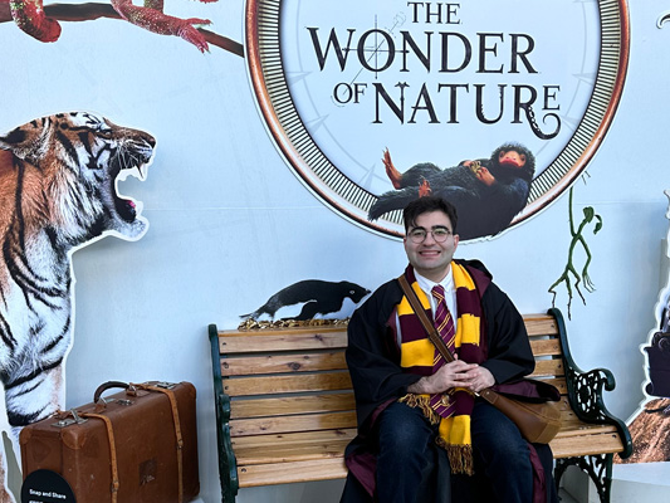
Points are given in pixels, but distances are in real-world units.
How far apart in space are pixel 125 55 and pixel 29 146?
51 centimetres

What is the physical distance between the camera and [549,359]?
12.4 ft

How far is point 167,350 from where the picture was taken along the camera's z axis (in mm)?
3627

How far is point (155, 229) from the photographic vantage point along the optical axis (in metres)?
3.55

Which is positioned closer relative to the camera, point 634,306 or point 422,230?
point 422,230

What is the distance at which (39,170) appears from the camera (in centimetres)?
340

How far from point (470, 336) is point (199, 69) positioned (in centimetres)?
151

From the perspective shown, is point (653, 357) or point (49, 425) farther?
point (653, 357)

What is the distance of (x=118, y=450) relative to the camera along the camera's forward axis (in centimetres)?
307

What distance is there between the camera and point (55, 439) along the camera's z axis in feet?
9.82

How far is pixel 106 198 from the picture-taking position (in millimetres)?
3430

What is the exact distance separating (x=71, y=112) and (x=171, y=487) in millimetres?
1491

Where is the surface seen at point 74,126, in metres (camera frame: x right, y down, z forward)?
(-1.00, -0.48, 3.41)

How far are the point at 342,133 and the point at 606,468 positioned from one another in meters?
1.73

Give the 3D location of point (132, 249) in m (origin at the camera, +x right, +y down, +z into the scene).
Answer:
(-0.81, -0.01, 3.55)

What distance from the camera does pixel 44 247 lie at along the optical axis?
11.2 feet

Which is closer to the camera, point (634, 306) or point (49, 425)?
point (49, 425)

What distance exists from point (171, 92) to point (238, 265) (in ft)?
2.45

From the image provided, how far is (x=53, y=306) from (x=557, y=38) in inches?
92.8

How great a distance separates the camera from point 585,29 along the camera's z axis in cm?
372

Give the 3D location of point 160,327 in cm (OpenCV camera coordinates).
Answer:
(-71, 31, 361)
